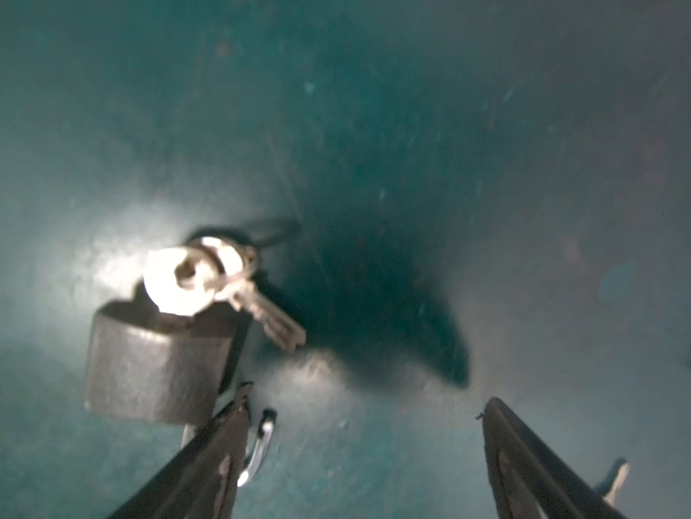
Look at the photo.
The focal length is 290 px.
the padlock seen at <156, 373> distance from viewpoint (inches): 3.1
camera-to-point <183, 360> distance (inches): 3.1
point <250, 104> camera distance (inches): 2.8
point <658, 219> camera range (inches): 3.4
